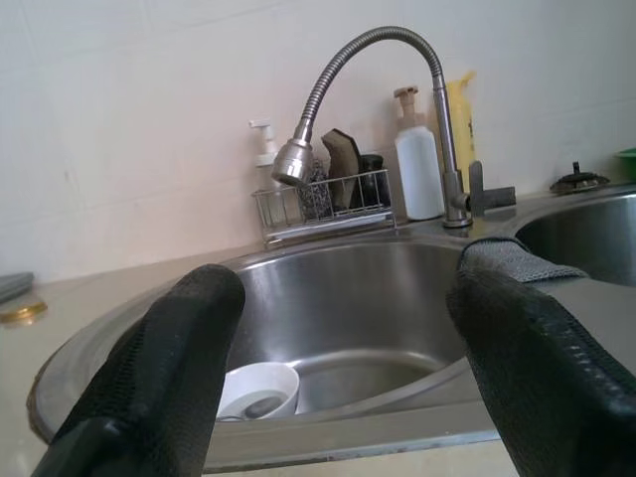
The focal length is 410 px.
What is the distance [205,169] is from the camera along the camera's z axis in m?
0.64

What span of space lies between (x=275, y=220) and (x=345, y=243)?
12.0 centimetres

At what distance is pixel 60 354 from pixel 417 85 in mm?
554

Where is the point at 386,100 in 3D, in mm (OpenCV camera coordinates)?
(101, -208, 606)

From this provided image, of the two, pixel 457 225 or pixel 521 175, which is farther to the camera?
pixel 521 175

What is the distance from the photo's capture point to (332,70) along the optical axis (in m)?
0.43

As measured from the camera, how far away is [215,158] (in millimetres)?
638

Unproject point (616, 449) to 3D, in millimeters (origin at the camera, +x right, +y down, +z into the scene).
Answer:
(41, 29, 55)

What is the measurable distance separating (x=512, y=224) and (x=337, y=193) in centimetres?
23.5

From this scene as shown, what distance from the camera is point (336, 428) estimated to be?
0.621ft

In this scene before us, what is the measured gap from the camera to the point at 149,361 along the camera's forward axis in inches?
2.47

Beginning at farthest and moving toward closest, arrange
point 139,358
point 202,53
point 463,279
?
point 202,53
point 463,279
point 139,358

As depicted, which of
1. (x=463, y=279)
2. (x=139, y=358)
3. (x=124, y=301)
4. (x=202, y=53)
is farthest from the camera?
(x=202, y=53)

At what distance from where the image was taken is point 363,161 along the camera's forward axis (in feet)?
1.94

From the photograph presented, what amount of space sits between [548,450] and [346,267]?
48.7cm

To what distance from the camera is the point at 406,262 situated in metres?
0.52

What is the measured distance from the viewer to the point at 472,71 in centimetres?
58.7

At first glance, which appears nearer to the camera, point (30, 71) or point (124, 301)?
point (124, 301)

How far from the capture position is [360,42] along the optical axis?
440 mm

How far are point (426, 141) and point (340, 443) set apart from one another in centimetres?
46.4

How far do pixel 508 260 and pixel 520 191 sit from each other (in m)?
0.32

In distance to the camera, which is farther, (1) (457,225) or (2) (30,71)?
(2) (30,71)

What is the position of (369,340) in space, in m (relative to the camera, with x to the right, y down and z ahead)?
(0.069, 0.140, 0.552)
